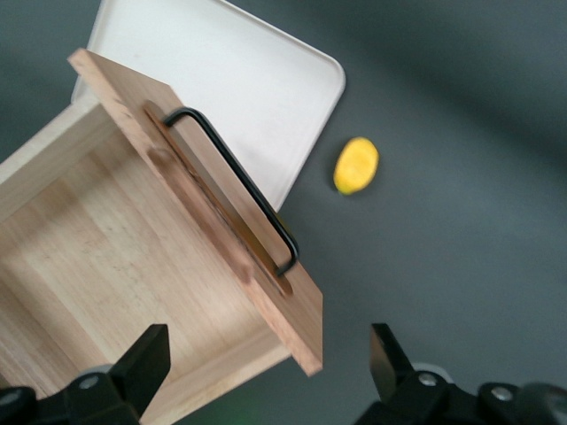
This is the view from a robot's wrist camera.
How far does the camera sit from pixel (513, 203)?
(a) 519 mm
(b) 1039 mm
a

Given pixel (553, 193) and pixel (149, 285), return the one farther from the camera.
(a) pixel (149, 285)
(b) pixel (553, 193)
b

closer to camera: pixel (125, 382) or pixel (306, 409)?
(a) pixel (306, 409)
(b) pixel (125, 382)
b

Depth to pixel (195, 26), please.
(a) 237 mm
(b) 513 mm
b

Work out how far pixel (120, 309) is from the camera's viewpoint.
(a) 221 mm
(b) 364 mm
b

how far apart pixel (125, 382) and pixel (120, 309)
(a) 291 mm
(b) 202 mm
a

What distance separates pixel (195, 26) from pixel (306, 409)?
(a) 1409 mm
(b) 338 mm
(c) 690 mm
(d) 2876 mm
c

